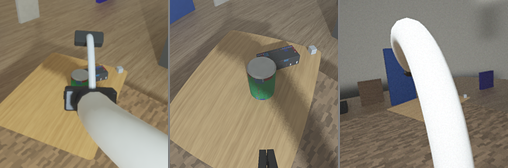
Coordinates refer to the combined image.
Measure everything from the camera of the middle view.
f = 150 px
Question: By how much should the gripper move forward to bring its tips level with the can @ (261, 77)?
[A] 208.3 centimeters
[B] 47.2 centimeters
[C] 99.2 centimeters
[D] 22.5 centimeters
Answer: D

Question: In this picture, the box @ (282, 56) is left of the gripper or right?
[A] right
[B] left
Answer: A

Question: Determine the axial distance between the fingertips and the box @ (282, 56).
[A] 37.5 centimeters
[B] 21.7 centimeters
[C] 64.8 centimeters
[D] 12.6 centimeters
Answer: A

